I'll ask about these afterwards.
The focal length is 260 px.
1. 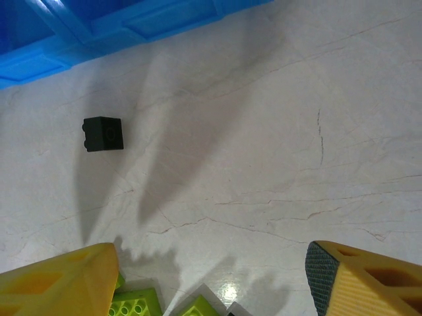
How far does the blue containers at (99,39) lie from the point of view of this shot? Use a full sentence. The blue containers at (99,39) appear at a camera distance of 0.208 m.
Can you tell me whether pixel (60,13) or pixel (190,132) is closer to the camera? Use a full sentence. Pixel (60,13) and pixel (190,132) differ in depth, and the closer of them is pixel (60,13).
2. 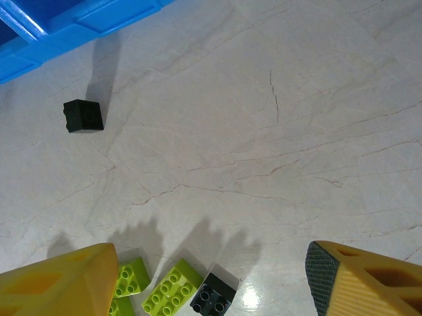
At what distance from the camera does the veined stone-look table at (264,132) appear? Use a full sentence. The camera is separated from the veined stone-look table at (264,132) by 0.233 m.
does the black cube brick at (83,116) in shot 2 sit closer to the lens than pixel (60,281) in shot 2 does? no
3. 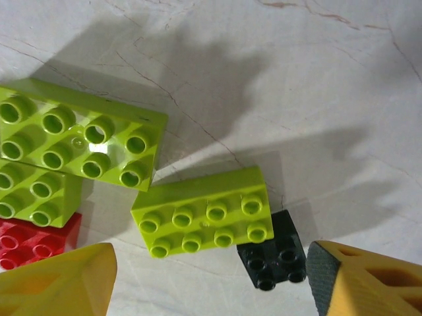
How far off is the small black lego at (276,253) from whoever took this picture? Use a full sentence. The range from the camera to the small black lego at (276,253) is 0.129 m.
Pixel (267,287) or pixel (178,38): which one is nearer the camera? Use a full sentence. Between pixel (267,287) and pixel (178,38), the one that comes first in depth is pixel (178,38).
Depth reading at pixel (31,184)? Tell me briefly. The camera sees pixel (31,184) at a depth of 0.114 m.
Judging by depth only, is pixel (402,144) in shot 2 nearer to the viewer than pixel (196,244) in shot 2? yes
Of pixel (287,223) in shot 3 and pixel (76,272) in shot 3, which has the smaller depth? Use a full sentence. The nearer to the camera, of pixel (287,223) in shot 3 and pixel (76,272) in shot 3, is pixel (76,272) in shot 3.
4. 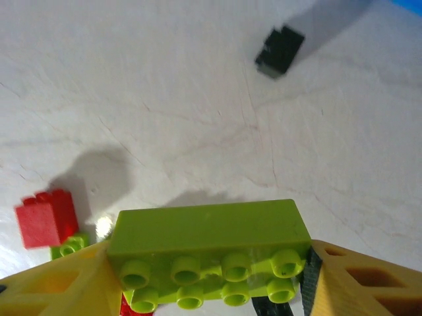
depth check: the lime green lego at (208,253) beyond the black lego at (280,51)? no
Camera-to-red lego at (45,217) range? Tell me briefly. The red lego at (45,217) sits 0.212 m from the camera.
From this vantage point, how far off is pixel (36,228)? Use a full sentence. From the viewpoint of this photo, pixel (36,228) is 0.214 m away.
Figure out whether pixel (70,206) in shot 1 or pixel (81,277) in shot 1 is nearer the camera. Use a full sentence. Between pixel (70,206) in shot 1 and pixel (81,277) in shot 1, the nearer to the camera turns out to be pixel (81,277) in shot 1.
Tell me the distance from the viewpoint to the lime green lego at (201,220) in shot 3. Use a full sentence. The lime green lego at (201,220) in shot 3 lies at roughly 0.123 m from the camera.
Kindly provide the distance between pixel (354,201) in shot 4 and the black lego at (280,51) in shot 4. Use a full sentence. The real-world distance between pixel (354,201) in shot 4 and the black lego at (280,51) in shot 4 is approximately 0.156 m.
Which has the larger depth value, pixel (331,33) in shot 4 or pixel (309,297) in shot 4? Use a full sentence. From the camera's viewpoint, the farther of pixel (331,33) in shot 4 and pixel (309,297) in shot 4 is pixel (331,33) in shot 4.
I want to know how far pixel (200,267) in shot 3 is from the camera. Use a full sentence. Pixel (200,267) in shot 3 appears at a camera distance of 0.163 m.
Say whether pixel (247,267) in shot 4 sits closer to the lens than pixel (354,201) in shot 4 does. yes
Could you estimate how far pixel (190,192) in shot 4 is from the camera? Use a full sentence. The camera is separated from pixel (190,192) in shot 4 by 0.241 m.
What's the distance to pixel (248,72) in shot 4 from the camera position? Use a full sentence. Seen from the camera, pixel (248,72) in shot 4 lies at a depth of 0.224 m.
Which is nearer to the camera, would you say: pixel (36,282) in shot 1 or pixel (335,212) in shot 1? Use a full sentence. Of pixel (335,212) in shot 1 and pixel (36,282) in shot 1, the one nearer the lens is pixel (36,282) in shot 1.
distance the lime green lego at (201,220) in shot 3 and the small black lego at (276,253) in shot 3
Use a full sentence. distance from the lime green lego at (201,220) in shot 3 to the small black lego at (276,253) in shot 3 is roughly 0.042 m
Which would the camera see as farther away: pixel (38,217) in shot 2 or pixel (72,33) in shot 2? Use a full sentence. Measured from the camera, the farther of pixel (38,217) in shot 2 and pixel (72,33) in shot 2 is pixel (38,217) in shot 2.
